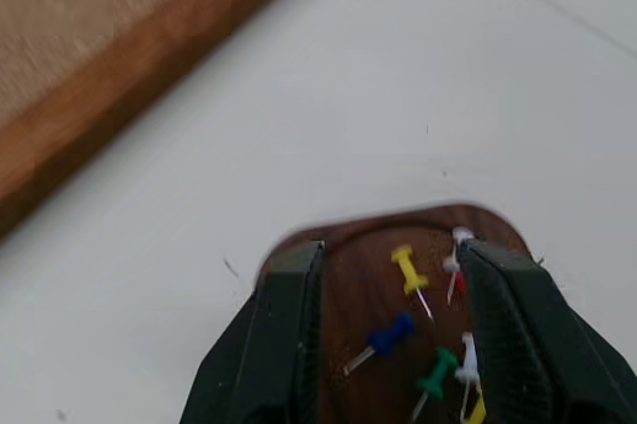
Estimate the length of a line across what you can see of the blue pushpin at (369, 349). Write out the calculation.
Physical size ≈ 2.3 cm
Edges: (345, 366), (412, 322)
Size in the image = √((412 − 345)² + (366 − 322)²) = 80 px
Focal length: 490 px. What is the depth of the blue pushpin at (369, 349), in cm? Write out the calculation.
Distance from the camera = focal length × physical size / size in the image = 490 × 2.3 / 80 = 14.1 cm
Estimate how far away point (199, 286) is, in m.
0.142
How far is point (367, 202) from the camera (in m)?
0.165
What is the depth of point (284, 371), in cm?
6.2
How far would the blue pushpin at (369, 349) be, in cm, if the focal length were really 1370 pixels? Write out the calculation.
Distance from the camera = focal length × physical size / size in the image = 1370 × 2.3 / 80 = 39.4 cm
